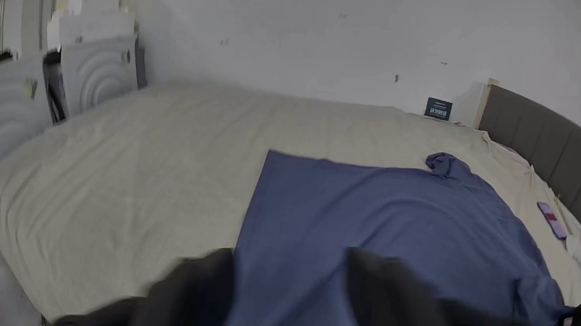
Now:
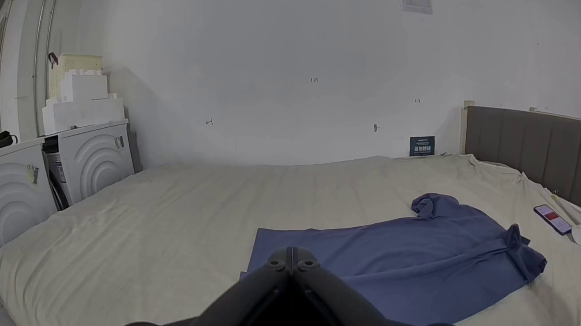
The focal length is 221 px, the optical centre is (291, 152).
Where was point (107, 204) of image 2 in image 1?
[106, 116]
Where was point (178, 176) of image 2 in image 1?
[184, 92]
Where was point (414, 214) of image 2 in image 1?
[428, 169]
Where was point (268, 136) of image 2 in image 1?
[285, 64]
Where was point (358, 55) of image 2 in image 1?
[394, 2]
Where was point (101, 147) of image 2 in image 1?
[106, 61]
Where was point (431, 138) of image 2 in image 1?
[449, 105]
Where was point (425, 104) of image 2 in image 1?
[451, 69]
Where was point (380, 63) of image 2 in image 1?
[415, 15]
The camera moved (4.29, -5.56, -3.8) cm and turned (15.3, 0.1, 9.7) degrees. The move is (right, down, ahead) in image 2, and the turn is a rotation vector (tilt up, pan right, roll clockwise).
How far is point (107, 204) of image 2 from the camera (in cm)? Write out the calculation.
Same point in image 1: (106, 116)
Lens distortion: too large to triangulate
Depth ≈ 68.4 cm
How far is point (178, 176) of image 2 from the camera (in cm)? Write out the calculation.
Same point in image 1: (184, 92)
Lens distortion: too large to triangulate
Depth ≈ 104.6 cm
